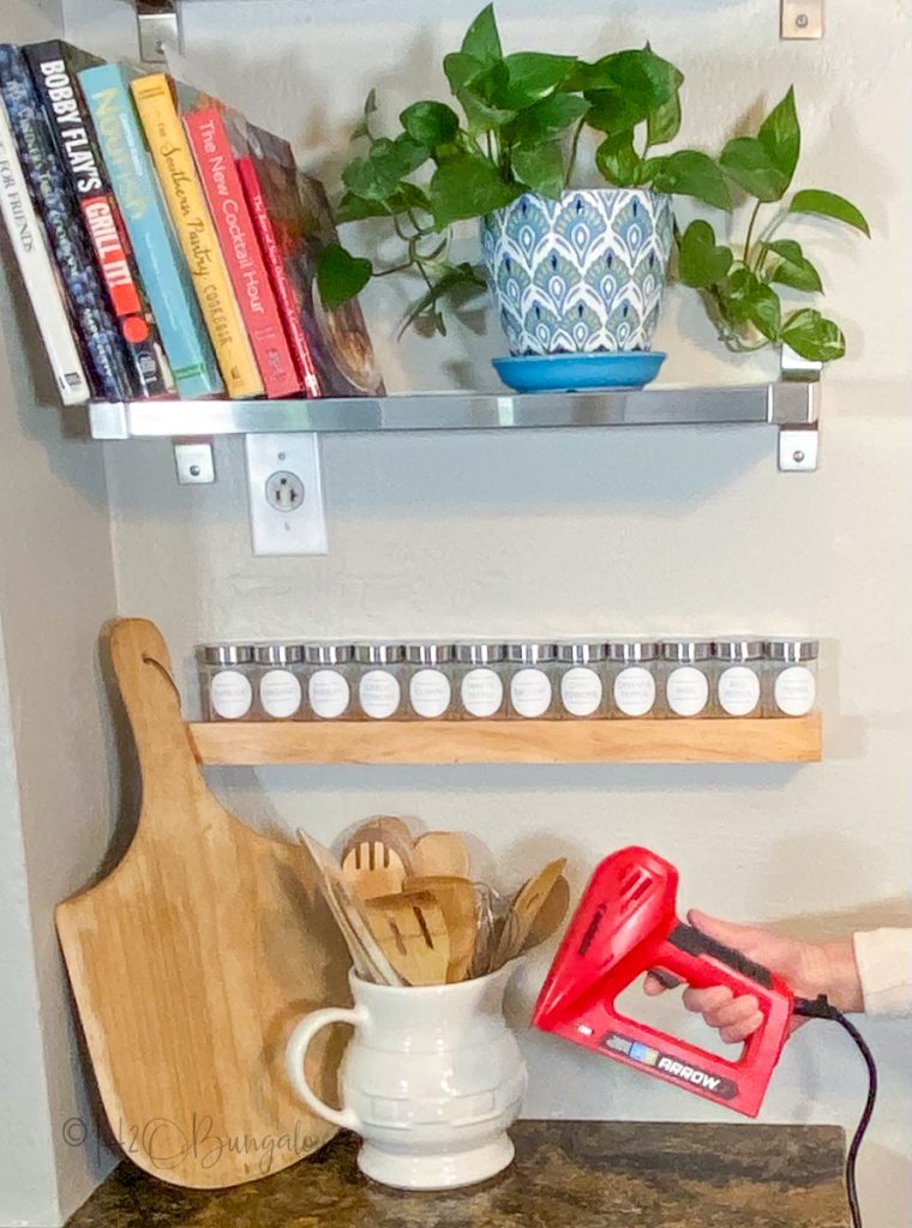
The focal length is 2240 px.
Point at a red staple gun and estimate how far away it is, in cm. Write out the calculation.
Pixel: (675, 949)
Endpoints: (579, 907), (766, 1088)
Apparent size = √((766 - 579)² + (1088 - 907)²) = 260 px
Actual size ≈ 20.7 cm
Depth = focal length × actual size / apparent size = 2240 × 20.7 / 260 = 178.3 cm
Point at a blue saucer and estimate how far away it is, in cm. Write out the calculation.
Pixel: (579, 371)
Endpoints: (498, 373), (660, 366)
Apparent size = √((660 - 498)² + (373 - 366)²) = 162 px
Actual size ≈ 12.4 cm
Depth = focal length × actual size / apparent size = 2240 × 12.4 / 162 = 171.5 cm
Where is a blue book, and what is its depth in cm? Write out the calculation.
Pixel: (150, 228)
Endpoints: (99, 66), (204, 396)
Apparent size = √((204 - 99)² + (396 - 66)²) = 346 px
Actual size ≈ 26.0 cm
Depth = focal length × actual size / apparent size = 2240 × 26.0 / 346 = 168.3 cm
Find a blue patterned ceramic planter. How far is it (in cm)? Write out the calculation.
Pixel: (577, 269)
Endpoints: (492, 294), (669, 245)
Apparent size = √((669 - 492)² + (294 - 245)²) = 184 px
Actual size ≈ 13.9 cm
Depth = focal length × actual size / apparent size = 2240 × 13.9 / 184 = 169.2 cm
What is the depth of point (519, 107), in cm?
166.5
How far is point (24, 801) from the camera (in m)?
1.749
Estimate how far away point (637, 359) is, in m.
1.715
